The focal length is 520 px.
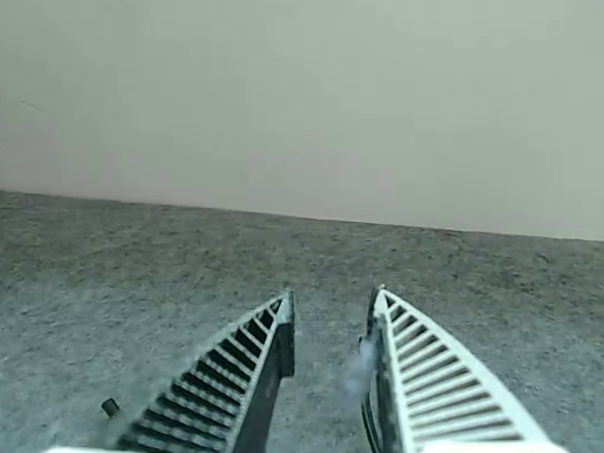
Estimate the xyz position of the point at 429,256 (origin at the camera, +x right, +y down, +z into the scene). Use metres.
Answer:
(0.084, 0.020, 0.343)

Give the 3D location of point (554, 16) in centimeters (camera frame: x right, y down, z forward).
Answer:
(14.6, -12.1, 29.8)

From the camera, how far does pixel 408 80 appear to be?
0.335 metres

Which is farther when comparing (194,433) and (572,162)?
(572,162)

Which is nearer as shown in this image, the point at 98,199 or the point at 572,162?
the point at 572,162

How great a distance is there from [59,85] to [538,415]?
37.5 cm

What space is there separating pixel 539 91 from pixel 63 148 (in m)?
0.348

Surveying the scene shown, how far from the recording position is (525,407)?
0.761 feet

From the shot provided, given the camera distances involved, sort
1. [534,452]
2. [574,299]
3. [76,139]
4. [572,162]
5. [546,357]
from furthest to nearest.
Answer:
1. [76,139]
2. [572,162]
3. [574,299]
4. [546,357]
5. [534,452]

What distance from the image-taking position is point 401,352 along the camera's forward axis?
4.07 inches

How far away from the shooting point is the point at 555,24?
30.0cm

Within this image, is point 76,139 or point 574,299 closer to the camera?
point 574,299

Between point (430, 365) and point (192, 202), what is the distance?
0.340 meters

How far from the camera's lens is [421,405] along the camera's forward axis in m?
0.089

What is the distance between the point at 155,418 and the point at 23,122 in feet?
1.299

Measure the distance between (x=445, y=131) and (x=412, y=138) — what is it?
0.86 inches

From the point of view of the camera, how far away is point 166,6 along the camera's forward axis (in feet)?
1.135

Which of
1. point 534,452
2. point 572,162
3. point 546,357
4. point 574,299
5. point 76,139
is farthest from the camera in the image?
point 76,139

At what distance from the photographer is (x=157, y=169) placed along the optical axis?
409 millimetres

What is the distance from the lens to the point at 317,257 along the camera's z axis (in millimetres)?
346

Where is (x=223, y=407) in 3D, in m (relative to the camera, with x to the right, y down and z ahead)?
(-0.014, 0.032, 0.093)

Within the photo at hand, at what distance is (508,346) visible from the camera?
0.266m

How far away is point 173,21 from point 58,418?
0.248m
